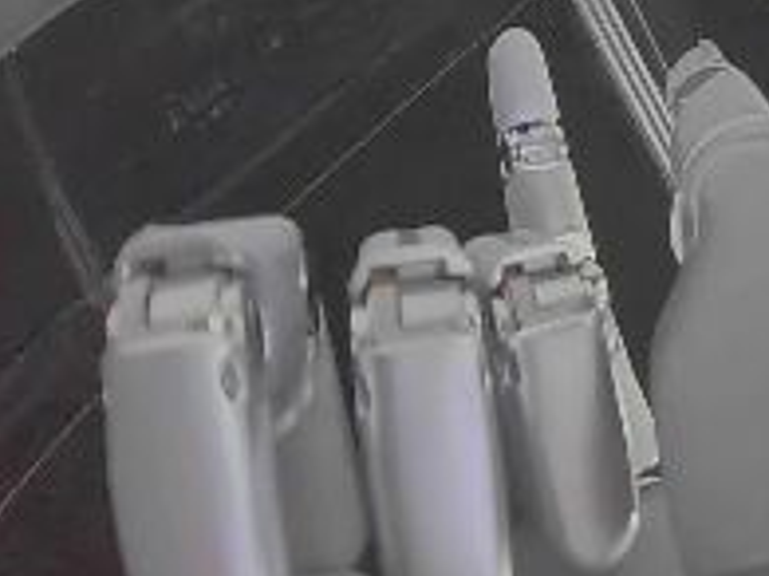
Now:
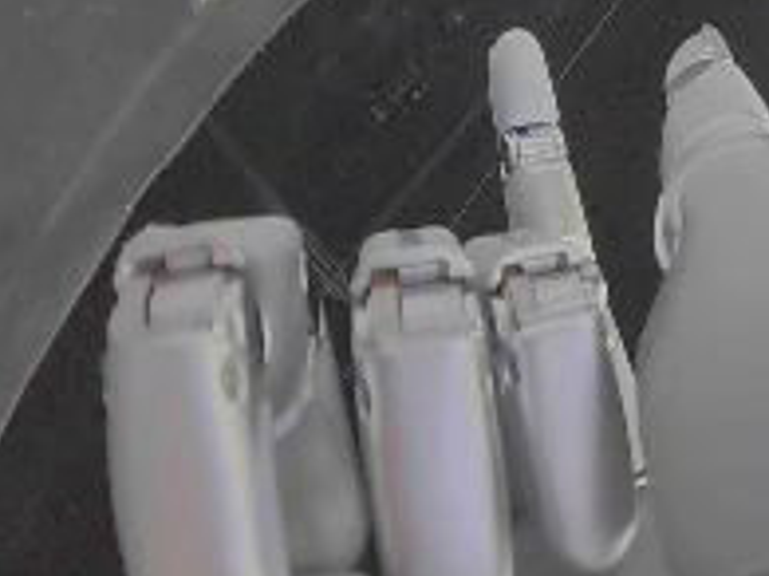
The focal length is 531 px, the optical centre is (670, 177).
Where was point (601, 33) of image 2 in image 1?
[417, 100]
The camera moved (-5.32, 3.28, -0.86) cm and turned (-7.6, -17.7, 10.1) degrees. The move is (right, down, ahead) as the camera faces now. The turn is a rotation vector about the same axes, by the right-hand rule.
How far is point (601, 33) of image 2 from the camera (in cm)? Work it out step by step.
Match in image 1: (417, 100)
Lens distortion: too large to triangulate
Depth ≈ 84.7 cm
